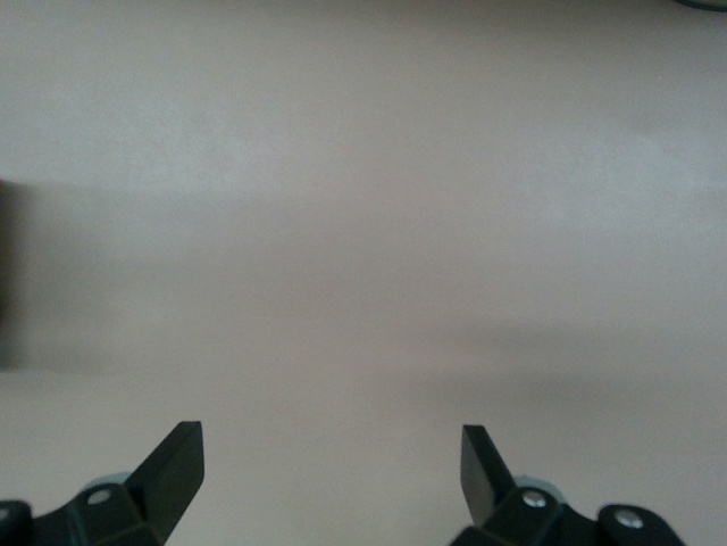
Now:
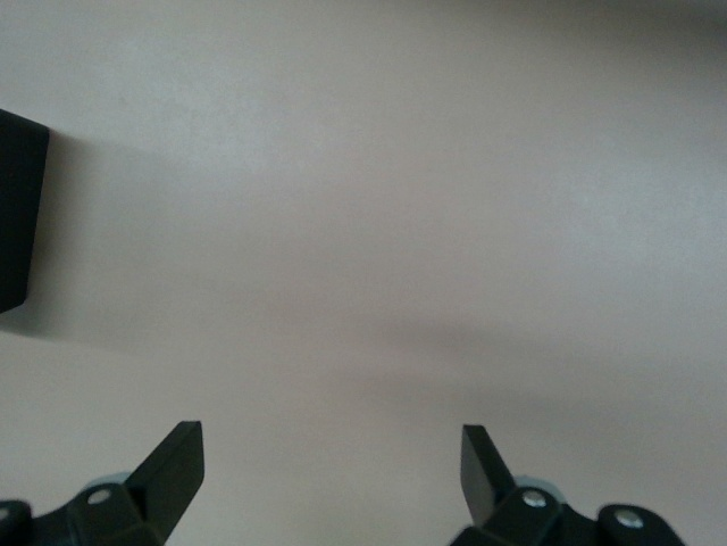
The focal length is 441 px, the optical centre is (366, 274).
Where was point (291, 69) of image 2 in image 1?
[207, 94]
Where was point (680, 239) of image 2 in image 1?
[594, 199]
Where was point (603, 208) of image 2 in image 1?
[516, 180]
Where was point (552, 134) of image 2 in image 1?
[456, 118]
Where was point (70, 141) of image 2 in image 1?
[16, 186]
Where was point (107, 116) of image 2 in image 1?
[46, 159]
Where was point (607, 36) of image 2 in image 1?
[492, 22]
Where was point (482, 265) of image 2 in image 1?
[410, 249]
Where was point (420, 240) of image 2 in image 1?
[349, 233]
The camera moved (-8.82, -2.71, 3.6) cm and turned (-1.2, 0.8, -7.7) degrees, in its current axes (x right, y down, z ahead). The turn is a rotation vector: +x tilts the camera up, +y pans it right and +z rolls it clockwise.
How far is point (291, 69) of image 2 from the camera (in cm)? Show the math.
Match in image 1: (207, 94)
Lens distortion: small
With the camera's turn undone = (207, 94) rotated by (1.2, -0.8, 7.7) degrees = (225, 62)
Disparity in x = 225 - 291 = -66 px
Pixels from centre = 225 - 366 = -141 px
Depth = (focal length * move right - pixels from centre * move ahead) / disparity = (441 * (-8.82) - (-141) * 3.6) / (-66) = (-3889.62 - (-507.6)) / (-66) = -3382.02 / (-66) = 51.2 cm
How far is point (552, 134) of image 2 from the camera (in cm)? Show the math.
Match in image 1: (456, 118)
Lens distortion: small
With the camera's turn undone = (456, 118) rotated by (1.2, -0.8, 7.7) degrees = (471, 121)
Disparity in x = 471 - 552 = -81 px
Pixels from centre = 471 - 366 = 105 px
Depth = (focal length * move right - pixels from centre * move ahead) / disparity = (441 * (-8.82) - 105 * 3.6) / (-81) = (-3889.62 - 378) / (-81) = -4267.62 / (-81) = 52.7 cm
